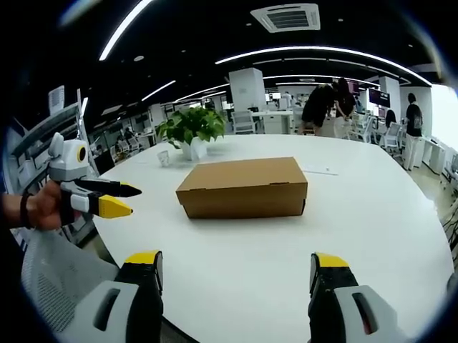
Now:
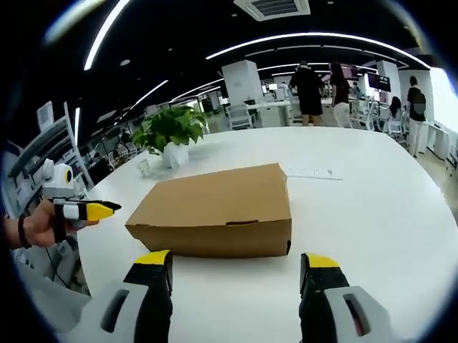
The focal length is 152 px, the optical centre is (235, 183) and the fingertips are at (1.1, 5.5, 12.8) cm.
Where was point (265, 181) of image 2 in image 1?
[284, 166]
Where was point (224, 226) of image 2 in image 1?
[267, 186]
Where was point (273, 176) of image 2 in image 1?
[290, 163]
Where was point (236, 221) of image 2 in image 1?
[274, 183]
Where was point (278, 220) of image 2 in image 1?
[300, 182]
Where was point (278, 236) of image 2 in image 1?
[297, 195]
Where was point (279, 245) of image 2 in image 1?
[296, 204]
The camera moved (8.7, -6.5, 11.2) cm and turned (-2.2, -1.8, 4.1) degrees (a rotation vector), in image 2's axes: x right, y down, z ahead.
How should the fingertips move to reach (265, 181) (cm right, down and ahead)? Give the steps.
Same point in image 1: (284, 166)
Lens distortion: too large to triangulate
Depth ≈ 24.3 cm
Right of the camera = (x - centre x) × depth / focal length = (265 - 235) × 24.3 / 152 = 4.8 cm
Down from the camera = (y - centre y) × depth / focal length = (181 - 183) × 24.3 / 152 = -0.3 cm
Offset = (right, down, depth) - fingertips = (4.8, -0.3, 24.3) - (1.1, 5.5, 12.8) = (3.7, -5.8, 11.5) cm
Would the fingertips close on that exact spot? no
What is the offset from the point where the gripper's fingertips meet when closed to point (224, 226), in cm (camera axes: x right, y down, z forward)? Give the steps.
Same point in image 1: (267, 186)
Lens distortion: small
Corrected for the turn = (267, 186) rotated by (2.2, 1.8, -4.1) degrees = (272, 178)
Shift in x = 272 - 224 = 48 px
Pixels from centre = 272 - 235 = 37 px
Depth = (focal length × move right - pixels from centre × move ahead) / shift = (152 × 8.7 - 37 × 11.2) / 48 = (1322.4 - 414.4) / 48 = 908 / 48 = 18.9 cm
Right of the camera ≈ -1.4 cm
Down from the camera ≈ 5.6 cm
Offset = (right, down, depth) - fingertips = (-1.4, 5.6, 18.9) - (1.1, 5.5, 12.8) = (-2.5, 0.1, 6.1) cm
Would the fingertips close on that exact spot? no
